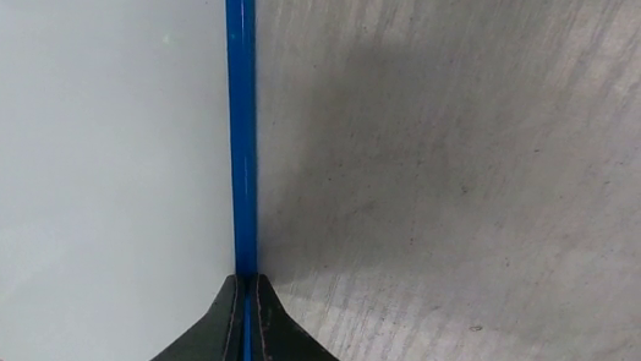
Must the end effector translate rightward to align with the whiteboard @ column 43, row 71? no
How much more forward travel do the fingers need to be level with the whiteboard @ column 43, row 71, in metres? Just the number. 0.051
